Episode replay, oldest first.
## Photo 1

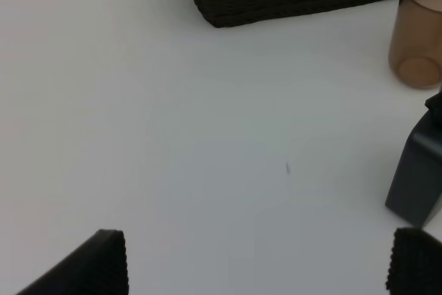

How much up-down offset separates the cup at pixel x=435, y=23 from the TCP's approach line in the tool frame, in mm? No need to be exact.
Moving 12 millimetres up aligns it.

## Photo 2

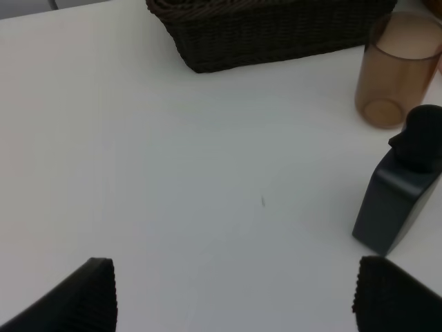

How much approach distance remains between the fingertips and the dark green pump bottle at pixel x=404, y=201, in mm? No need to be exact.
I'd say 148 millimetres.

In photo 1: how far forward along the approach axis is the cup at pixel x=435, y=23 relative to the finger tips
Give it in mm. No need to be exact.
264 millimetres from the fingertips.

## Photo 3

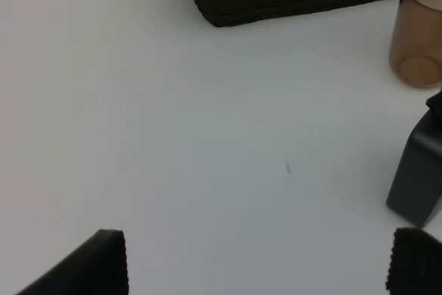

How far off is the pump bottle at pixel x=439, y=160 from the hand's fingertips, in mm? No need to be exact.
roughly 194 millimetres

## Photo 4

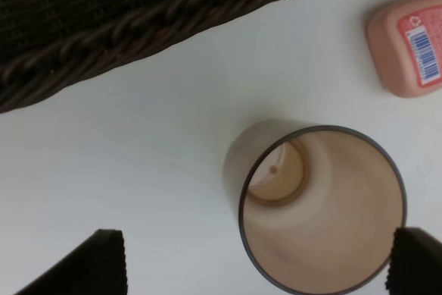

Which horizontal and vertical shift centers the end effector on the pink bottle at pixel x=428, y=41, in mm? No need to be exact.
The offset is 97 millimetres right and 22 millimetres up.

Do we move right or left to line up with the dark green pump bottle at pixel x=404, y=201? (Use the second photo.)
Hmm, right.

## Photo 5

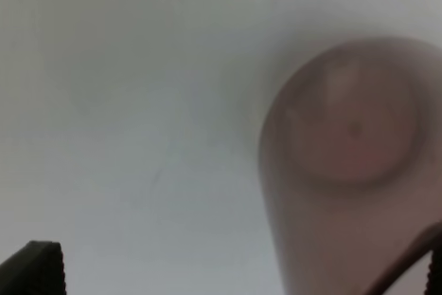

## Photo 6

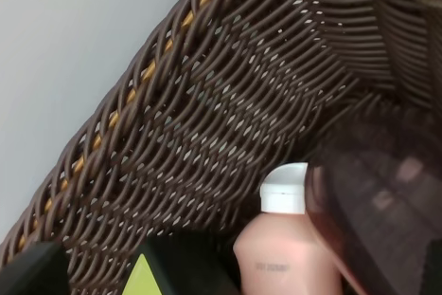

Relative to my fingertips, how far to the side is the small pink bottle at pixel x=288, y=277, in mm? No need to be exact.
For the small pink bottle at pixel x=288, y=277: 19 millimetres right.

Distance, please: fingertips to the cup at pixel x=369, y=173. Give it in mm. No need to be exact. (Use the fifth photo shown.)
roughly 66 millimetres

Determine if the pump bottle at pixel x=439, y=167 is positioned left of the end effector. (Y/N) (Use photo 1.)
N

